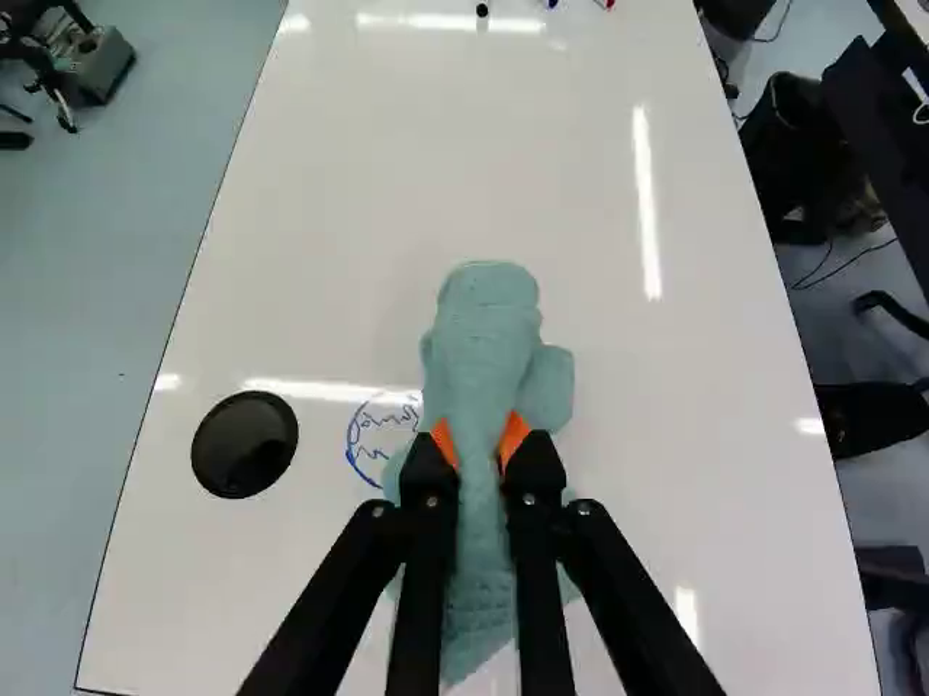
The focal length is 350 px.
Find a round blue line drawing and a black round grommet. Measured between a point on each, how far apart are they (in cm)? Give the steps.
Round blue line drawing: pixel (382, 427), depth: about 30.1 cm
Black round grommet: pixel (243, 448), depth: about 29.2 cm
Gap across the image: about 11.8 cm
Depth gap = 30.1 - 29.2 = 0.9 cm
Distance = sqrt(gap across the image^2 + depth gap^2) = sqrt(11.8^2 + 0.9^2) = 11.8 cm
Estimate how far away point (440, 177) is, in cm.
38.7
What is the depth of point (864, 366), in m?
1.16
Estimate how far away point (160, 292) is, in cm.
118.9
